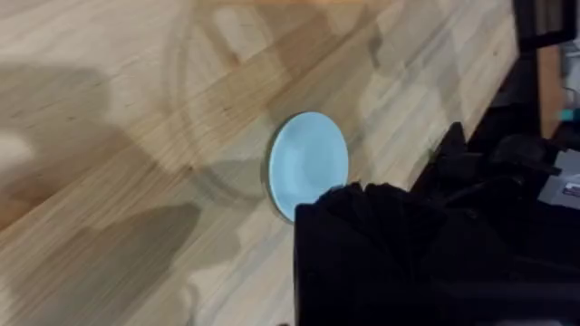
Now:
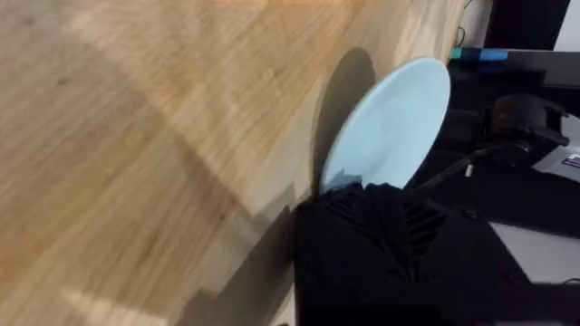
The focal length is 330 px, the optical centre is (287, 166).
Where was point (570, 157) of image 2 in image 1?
[567, 186]
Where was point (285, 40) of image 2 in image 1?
[229, 95]
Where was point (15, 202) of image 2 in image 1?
[109, 136]
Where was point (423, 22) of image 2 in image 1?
[406, 84]
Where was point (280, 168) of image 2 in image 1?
[231, 157]
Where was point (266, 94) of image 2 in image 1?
[217, 118]
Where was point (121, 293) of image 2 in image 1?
[138, 180]
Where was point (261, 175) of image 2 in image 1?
[216, 156]
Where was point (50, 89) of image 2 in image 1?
[122, 106]
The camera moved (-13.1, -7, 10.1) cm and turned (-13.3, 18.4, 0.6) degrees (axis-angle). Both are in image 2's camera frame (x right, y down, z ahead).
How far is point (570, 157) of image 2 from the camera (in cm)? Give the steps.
Same point in image 1: (567, 186)
Lens distortion: small
Without the rotation = (567, 186) rotated by (13.3, -18.4, -0.6) degrees = (422, 110)
Parallax in x = 422 - 570 = -148 px
Pixels from centre = 422 - 287 = 135 px
Depth = (focal length * move right - pixels from centre * move ahead) / parallax = (330 * (-13.1) - 135 * 10.1) / (-148) = (-4323 - 1363.5) / (-148) = -5686.5 / (-148) = 38.4 cm
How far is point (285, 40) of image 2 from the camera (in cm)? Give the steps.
Same point in image 1: (229, 95)
Lens distortion: small
Without the rotation = (229, 95) rotated by (13.3, -18.4, -0.6) degrees = (96, -6)
Parallax in x = 96 - 285 = -189 px
Pixels from centre = 96 - 287 = -191 px
Depth = (focal length * move right - pixels from centre * move ahead) / parallax = (330 * (-13.1) - (-191) * 10.1) / (-189) = (-4323 - (-1929.1)) / (-189) = -2393.9 / (-189) = 12.7 cm
